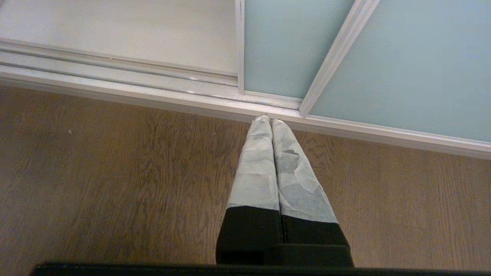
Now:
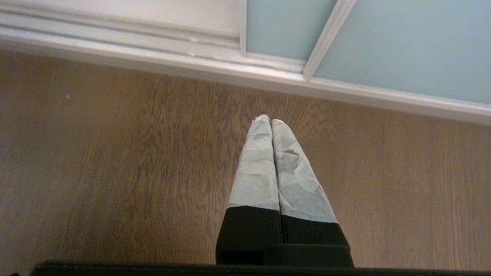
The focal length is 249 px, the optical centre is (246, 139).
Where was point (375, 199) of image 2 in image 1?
[373, 234]
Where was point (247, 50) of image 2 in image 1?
[244, 88]
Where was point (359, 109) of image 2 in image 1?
[354, 143]
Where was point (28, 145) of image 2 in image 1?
[27, 180]
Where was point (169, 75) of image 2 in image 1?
[169, 110]
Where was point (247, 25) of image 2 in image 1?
[245, 68]
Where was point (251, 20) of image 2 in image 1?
[248, 64]
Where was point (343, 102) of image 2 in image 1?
[339, 136]
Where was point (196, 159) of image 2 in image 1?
[194, 194]
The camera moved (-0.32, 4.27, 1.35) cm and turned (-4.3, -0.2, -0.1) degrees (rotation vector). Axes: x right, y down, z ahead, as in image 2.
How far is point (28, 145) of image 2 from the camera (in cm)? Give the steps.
Match in image 1: (27, 180)
Lens distortion: small
Without the rotation = (27, 180) rotated by (4.3, 0.2, 0.1) degrees = (31, 161)
Shift in y = 161 − 145 = 16 px
Pixels from centre = 161 − 139 = 22 px
Depth = (focal length × move down − pixels from centre × move ahead) ÷ shift = (249 × 4.27 − 22 × 1.35) ÷ 16 = (1063.23 − 29.7) ÷ 16 = 1033.53 ÷ 16 = 64.6 cm
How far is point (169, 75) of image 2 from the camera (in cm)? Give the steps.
Match in image 1: (169, 110)
Lens distortion: small
Without the rotation = (169, 110) rotated by (4.3, 0.2, 0.1) degrees = (169, 91)
Shift in y = 91 − 75 = 16 px
Pixels from centre = 91 − 139 = -48 px
Depth = (focal length × move down − pixels from centre × move ahead) ÷ shift = (249 × 4.27 − (-48) × 1.35) ÷ 16 = (1063.23 − (-64.8)) ÷ 16 = 1128.03 ÷ 16 = 70.5 cm
